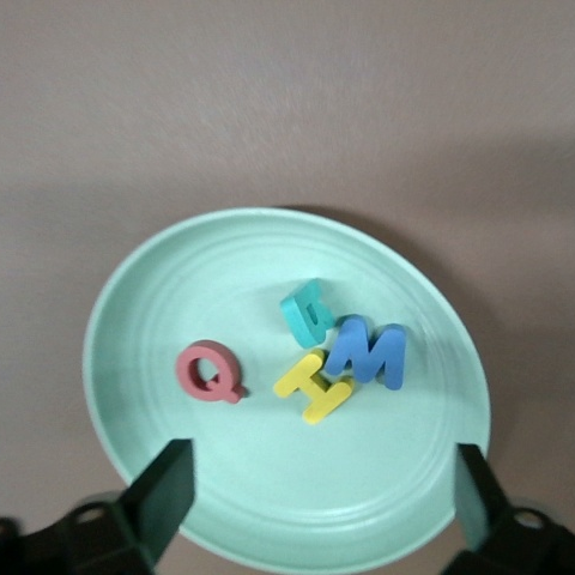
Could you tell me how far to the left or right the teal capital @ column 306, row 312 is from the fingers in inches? 0.4 in left.
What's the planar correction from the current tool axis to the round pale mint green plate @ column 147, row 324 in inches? 3.8 in left, then 1.5 in up.
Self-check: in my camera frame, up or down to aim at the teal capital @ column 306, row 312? Up.
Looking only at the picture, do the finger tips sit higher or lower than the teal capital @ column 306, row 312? Lower.
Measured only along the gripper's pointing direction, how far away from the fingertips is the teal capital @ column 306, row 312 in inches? Approx. 1.5 in.
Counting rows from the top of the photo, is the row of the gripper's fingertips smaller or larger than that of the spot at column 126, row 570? Smaller.
